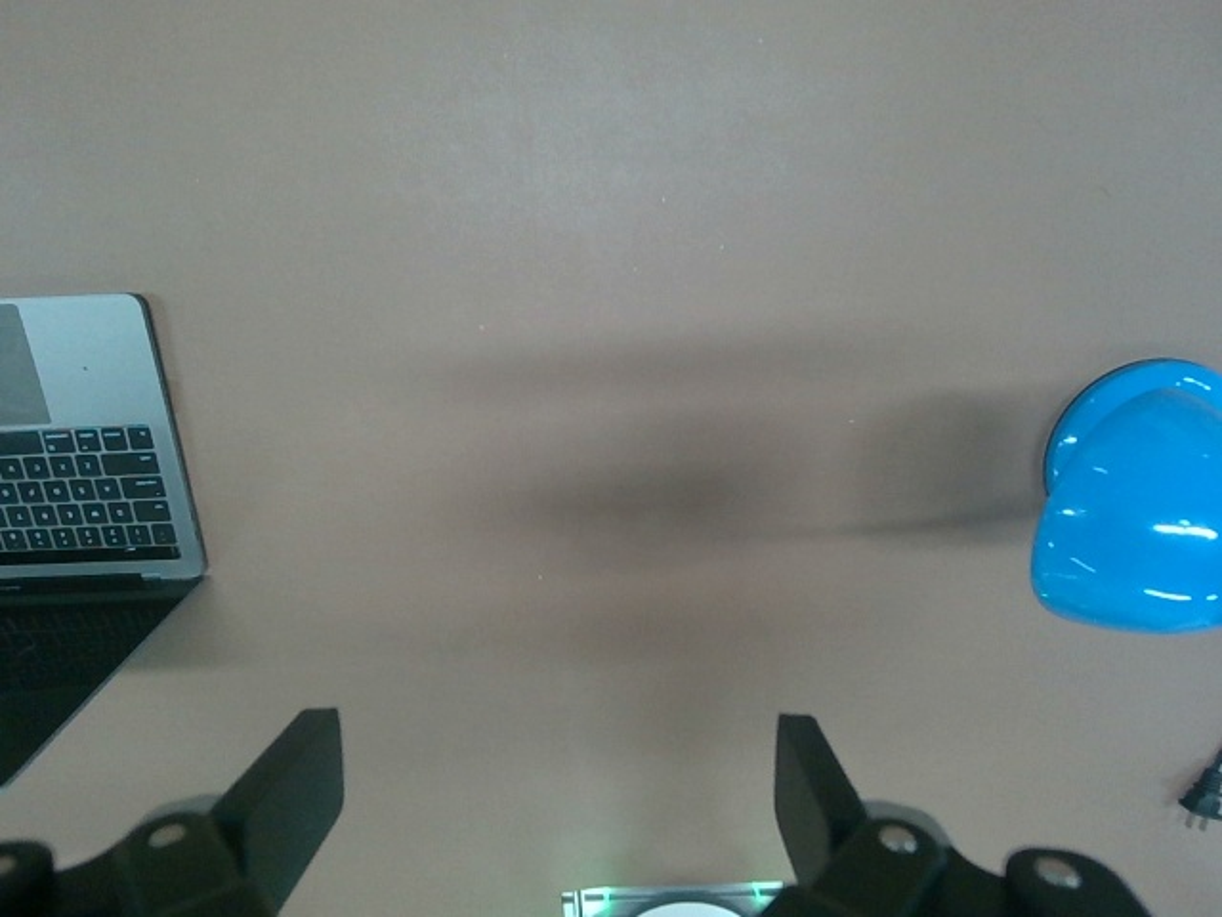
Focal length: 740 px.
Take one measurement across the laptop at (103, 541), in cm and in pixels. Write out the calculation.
True span ≈ 25.3 cm
Edges: (103, 295), (103, 684)
Span in pixels = 684 − 295 = 389 px
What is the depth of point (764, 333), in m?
0.50
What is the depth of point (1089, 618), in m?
0.33
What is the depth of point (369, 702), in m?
0.59
